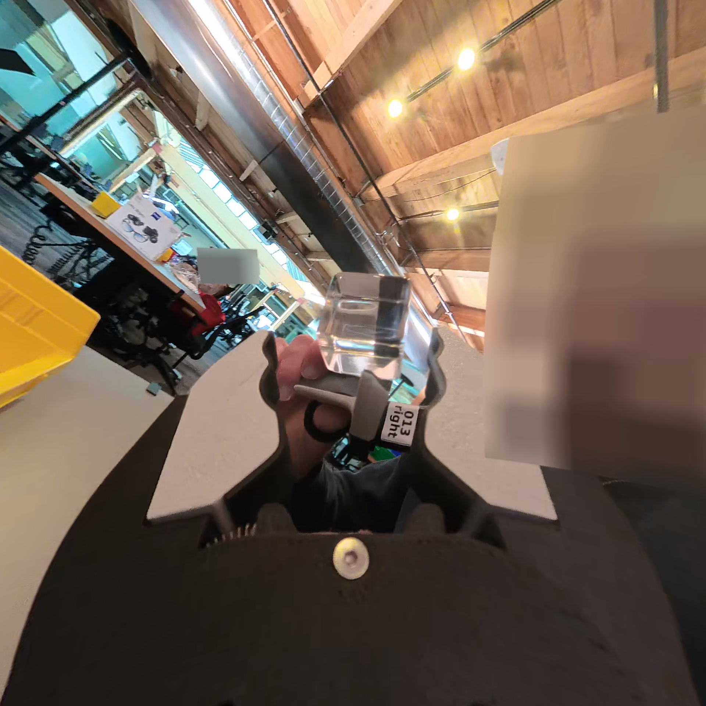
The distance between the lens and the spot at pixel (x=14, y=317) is 31 centimeters.
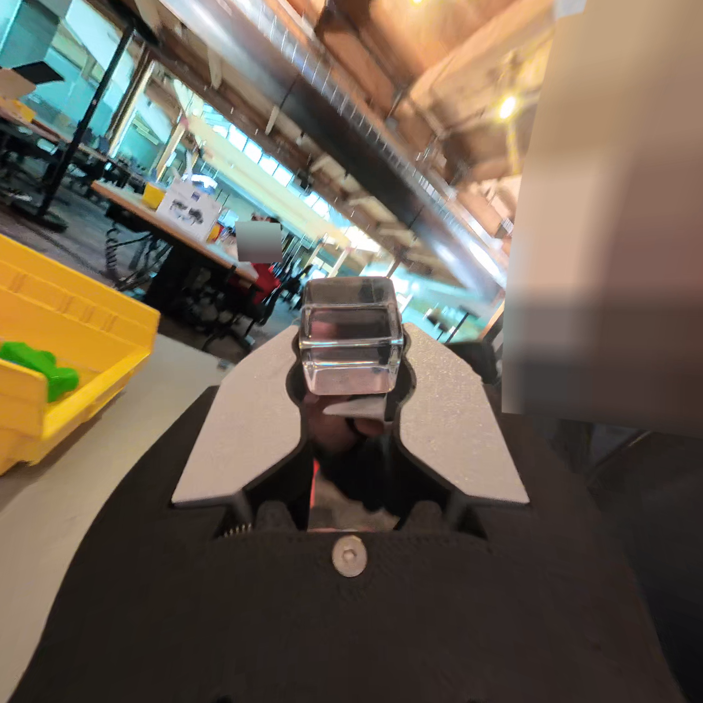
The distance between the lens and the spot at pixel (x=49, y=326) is 35 centimeters.
